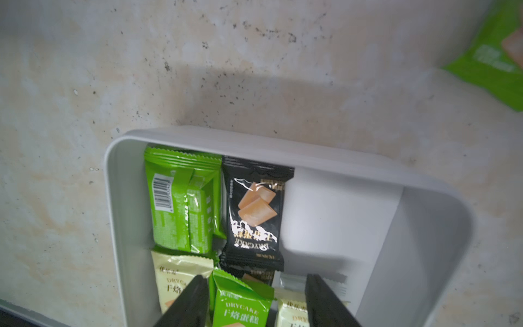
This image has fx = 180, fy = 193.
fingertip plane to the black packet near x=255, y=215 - 46 millimetres
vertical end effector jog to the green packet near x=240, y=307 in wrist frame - down: 63 millimetres
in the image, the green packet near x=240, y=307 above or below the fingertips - below
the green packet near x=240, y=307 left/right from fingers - left: 14 millimetres
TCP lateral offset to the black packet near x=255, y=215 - left: 3 millimetres
